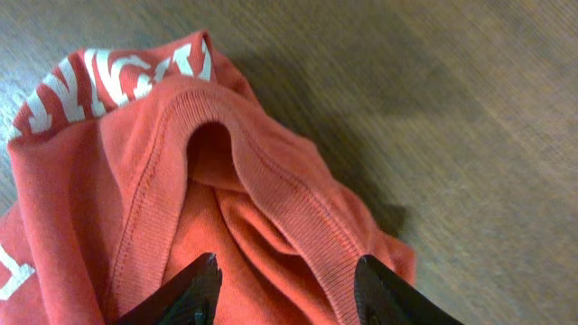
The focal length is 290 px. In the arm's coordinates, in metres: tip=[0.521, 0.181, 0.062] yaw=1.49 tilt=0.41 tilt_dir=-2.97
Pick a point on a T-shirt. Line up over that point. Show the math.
T-shirt: at (165, 176)
Going straight down, the gripper lands at: (290, 252)
Gap right in the image ≈ -0.048 m
Gap up in the image ≈ 0.027 m
Image right, in the arm's axes = (cos(yaw), sin(yaw)) = (cos(1.49), sin(1.49)) = (0.081, 0.997)
Image up, in the arm's axes = (-sin(yaw), cos(yaw)) = (-0.997, 0.081)
Move = gap right * image right + gap up * image up = -0.048 * (0.081, 0.997) + 0.027 * (-0.997, 0.081) = (-0.031, -0.046) m
Target = tip + move = (0.521, 0.181) + (-0.031, -0.046) = (0.490, 0.135) m
Distance to move = sqrt((-0.031)^2 + (-0.046)^2) = 0.055 m
Lined up to begin with (within 0.02 m)? 0.055 >= 0.02, so no
